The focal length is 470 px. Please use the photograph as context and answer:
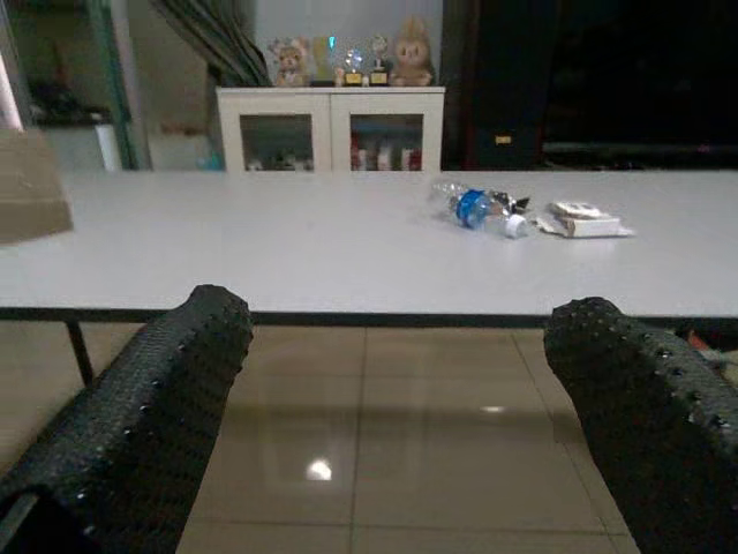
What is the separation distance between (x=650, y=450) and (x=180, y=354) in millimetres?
73

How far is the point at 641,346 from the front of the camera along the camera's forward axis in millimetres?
76

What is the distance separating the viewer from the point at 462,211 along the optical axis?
61.8cm

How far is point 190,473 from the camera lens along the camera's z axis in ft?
0.24

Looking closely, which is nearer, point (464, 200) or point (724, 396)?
point (724, 396)

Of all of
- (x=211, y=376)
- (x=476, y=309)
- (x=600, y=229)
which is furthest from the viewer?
(x=600, y=229)

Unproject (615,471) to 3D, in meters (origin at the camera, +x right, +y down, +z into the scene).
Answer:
(0.043, 0.034, 0.080)

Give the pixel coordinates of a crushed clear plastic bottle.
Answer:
[473,207]

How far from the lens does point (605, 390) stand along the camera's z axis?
0.08 m

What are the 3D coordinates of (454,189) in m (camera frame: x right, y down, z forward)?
(0.122, -0.114, 0.640)

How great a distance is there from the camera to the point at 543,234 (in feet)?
1.96

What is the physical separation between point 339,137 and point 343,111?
7.7 cm

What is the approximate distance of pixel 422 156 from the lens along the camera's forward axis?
4.686 ft

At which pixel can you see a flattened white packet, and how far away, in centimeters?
(582,221), 58.3 centimeters

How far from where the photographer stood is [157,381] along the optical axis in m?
0.07

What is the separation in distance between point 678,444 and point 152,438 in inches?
2.85

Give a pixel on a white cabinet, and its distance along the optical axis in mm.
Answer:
[331,128], 1405 mm

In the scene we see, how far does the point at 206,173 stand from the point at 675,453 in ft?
3.44

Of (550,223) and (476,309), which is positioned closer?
(476,309)

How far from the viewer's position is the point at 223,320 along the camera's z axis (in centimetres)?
9.1
